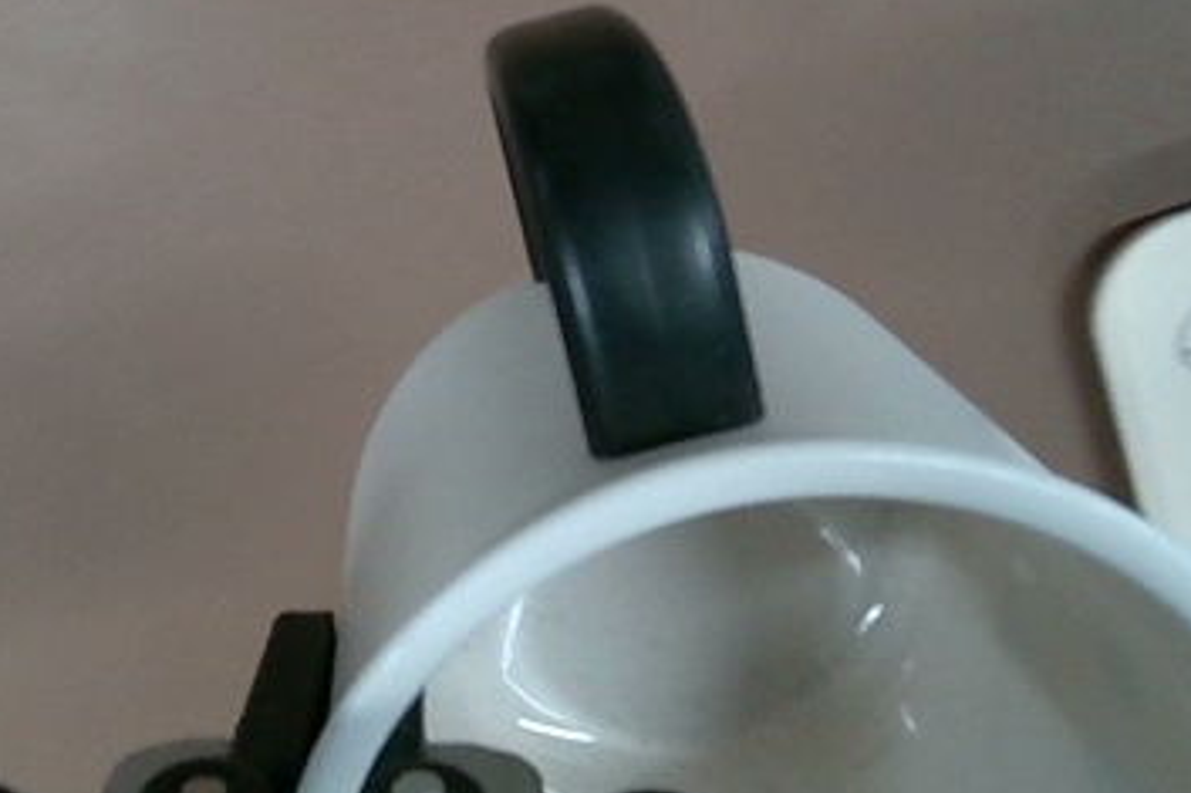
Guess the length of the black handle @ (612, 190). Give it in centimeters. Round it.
Taking its longest dimension, the black handle @ (612, 190) measures about 4 cm.

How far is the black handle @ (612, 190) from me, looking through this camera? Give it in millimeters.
Looking through the camera, the black handle @ (612, 190) is about 111 mm away.

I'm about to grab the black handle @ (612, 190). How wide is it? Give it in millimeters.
The real width of the black handle @ (612, 190) is roughly 17 mm.

